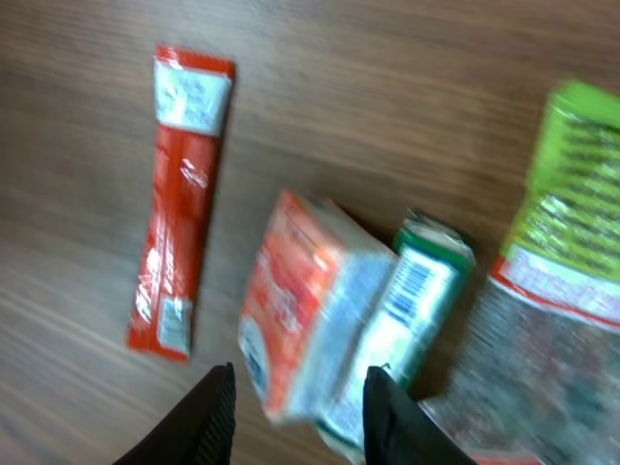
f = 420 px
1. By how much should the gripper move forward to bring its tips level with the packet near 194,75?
Still 12.3 cm.
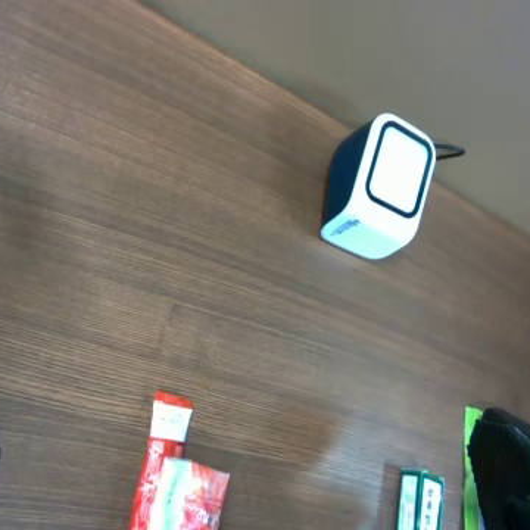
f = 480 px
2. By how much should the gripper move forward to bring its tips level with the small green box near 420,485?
Still 24.8 cm.
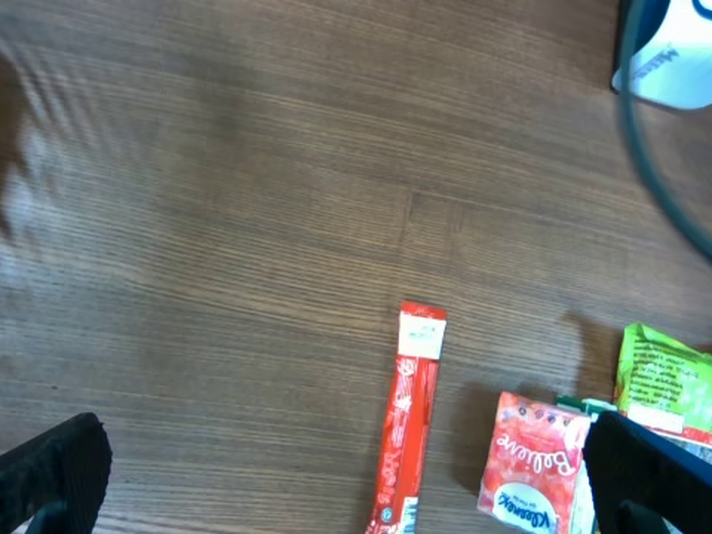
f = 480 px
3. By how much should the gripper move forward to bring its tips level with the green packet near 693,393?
Still 17.8 cm.
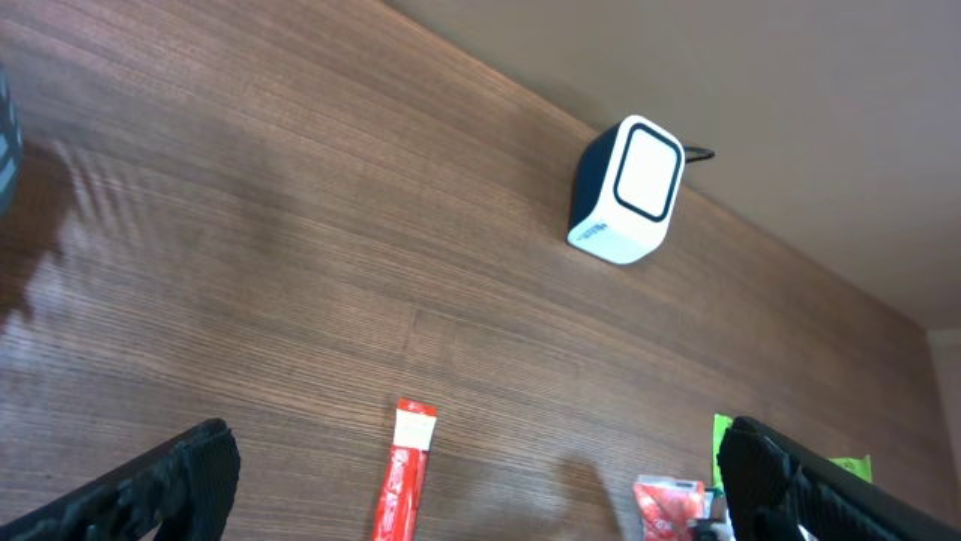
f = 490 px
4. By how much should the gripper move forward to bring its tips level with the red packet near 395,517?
Still 15.8 cm.
